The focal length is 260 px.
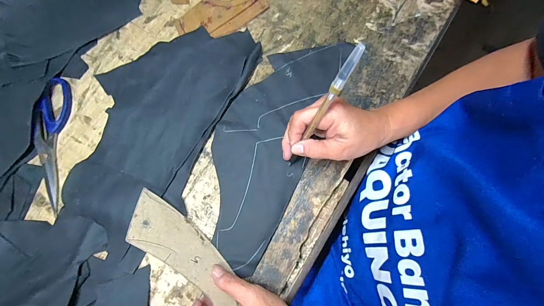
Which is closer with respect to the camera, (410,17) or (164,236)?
(164,236)

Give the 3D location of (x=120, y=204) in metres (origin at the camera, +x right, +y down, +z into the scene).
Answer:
(-0.186, 0.064, 0.323)

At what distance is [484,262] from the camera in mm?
183

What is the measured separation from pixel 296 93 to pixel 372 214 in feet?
0.581

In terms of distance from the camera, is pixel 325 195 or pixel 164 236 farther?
pixel 325 195

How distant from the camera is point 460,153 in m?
0.227

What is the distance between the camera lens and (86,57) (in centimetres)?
38.4

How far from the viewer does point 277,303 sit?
25.9cm

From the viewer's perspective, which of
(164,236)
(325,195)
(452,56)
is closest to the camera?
(164,236)

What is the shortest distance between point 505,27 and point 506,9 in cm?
9.4

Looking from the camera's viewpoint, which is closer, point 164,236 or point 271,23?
point 164,236

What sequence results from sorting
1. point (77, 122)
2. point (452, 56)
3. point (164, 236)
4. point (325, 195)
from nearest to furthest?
point (164, 236)
point (325, 195)
point (77, 122)
point (452, 56)

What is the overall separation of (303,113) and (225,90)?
0.126m

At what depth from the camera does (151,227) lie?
28.5 centimetres

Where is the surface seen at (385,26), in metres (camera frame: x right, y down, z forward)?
(0.159, -0.178, 0.370)

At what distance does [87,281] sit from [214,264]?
150mm

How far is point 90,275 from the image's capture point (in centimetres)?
30.5

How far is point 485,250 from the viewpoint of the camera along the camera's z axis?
0.184 m

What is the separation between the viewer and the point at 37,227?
32.7 cm

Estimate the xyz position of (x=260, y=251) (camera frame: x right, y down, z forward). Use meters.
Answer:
(-0.013, 0.114, 0.305)

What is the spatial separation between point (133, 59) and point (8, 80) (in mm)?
170

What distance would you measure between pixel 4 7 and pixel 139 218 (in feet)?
1.230

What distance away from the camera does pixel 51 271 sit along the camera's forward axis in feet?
0.986
